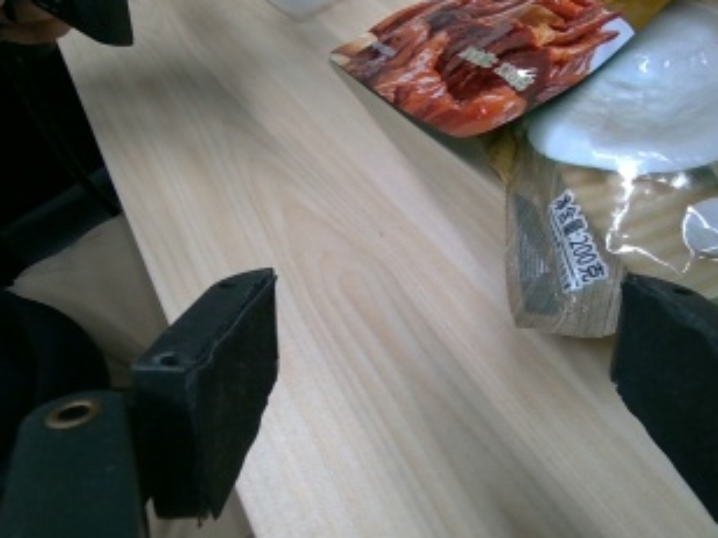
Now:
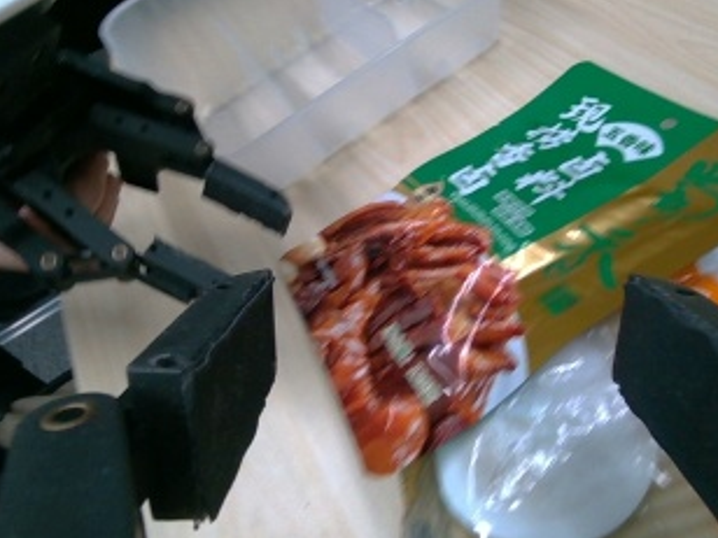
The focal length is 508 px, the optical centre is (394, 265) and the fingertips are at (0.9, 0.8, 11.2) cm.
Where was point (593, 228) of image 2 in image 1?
out of view
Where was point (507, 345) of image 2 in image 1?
[601, 29]
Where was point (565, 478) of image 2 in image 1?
[691, 105]
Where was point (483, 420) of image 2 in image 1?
[586, 88]
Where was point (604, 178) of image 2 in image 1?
out of view
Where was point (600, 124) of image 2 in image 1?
out of view
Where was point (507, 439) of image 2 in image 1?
[616, 96]
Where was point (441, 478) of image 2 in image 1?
[544, 147]
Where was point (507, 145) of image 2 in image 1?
out of view
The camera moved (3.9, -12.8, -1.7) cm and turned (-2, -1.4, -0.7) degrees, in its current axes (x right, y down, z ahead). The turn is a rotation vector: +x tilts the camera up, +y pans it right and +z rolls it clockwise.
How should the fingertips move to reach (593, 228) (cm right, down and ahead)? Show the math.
In image 1: out of view, so can't triangulate
Depth by eye ≈ 23.1 cm
Right of the camera = (x - centre x) * depth / focal length = (593 - 394) * 23.1 / 508 = 9.0 cm
Down from the camera = (y - centre y) * depth / focal length = (228 - 265) * 23.1 / 508 = -1.7 cm
Offset = (right, down, depth) - fingertips = (9.0, -1.7, 23.1) - (0.9, 0.8, 11.2) = (8.1, -2.5, 11.9) cm
Between the fingers? no
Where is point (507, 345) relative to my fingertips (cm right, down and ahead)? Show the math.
In image 1: (601, 29)
Lens distortion: small
Corrected for the turn = (601, 29) rotated by (2, 1.4, 0.7) degrees = (622, 7)
Shift in y = 7 - 345 = -338 px
Pixels from centre = 7 - 265 = -258 px
Depth = (focal length * move down - pixels from centre * move ahead) / shift = (508 * (-12.8) - (-258) * (-1.7)) / (-338) = (-6502.4 - 438.6) / (-338) = -6941 / (-338) = 20.5 cm
Right of the camera = (x - centre x) * depth / focal length = (507 - 394) * 20.5 / 508 = 4.6 cm
Down from the camera = (y - centre y) * depth / focal length = (345 - 265) * 20.5 / 508 = 3.2 cm
Offset = (right, down, depth) - fingertips = (4.6, 3.2, 20.5) - (0.9, 0.8, 11.2) = (3.7, 2.4, 9.3) cm
Between the fingers? no
